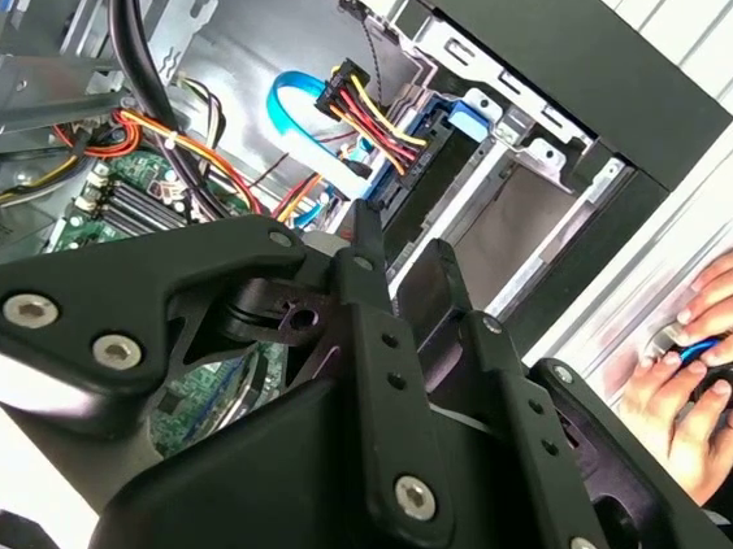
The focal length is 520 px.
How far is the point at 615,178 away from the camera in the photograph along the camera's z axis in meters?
0.213

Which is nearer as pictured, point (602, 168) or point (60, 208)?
point (602, 168)

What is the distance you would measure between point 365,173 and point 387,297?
0.437 feet

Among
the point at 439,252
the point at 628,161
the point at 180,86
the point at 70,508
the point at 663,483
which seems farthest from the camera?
the point at 180,86

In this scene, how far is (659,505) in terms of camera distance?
0.090m

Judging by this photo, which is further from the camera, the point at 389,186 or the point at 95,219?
the point at 95,219

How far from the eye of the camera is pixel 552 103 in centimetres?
20.2

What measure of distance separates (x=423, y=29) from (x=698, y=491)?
16.51 inches

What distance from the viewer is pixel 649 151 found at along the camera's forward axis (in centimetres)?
20.4

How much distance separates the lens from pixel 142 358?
0.069 m

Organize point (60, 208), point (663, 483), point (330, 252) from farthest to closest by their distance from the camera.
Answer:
point (60, 208)
point (330, 252)
point (663, 483)

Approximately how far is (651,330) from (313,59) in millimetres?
348

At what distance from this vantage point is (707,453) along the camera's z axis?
0.398 metres

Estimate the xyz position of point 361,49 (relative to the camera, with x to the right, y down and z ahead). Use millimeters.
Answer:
(-3, -151, 347)

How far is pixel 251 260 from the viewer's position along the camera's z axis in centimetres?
10.1

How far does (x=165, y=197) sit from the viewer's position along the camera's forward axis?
0.353 metres

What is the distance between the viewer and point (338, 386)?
86 mm

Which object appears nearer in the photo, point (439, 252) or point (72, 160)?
point (439, 252)

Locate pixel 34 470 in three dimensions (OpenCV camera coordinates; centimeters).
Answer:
(-4.2, 2.5, 6.4)

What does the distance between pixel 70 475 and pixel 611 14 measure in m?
0.213

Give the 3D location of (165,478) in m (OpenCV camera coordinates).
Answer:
(-0.024, 0.024, 0.059)

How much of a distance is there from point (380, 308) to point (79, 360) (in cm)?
5.8

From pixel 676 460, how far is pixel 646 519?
0.368 meters
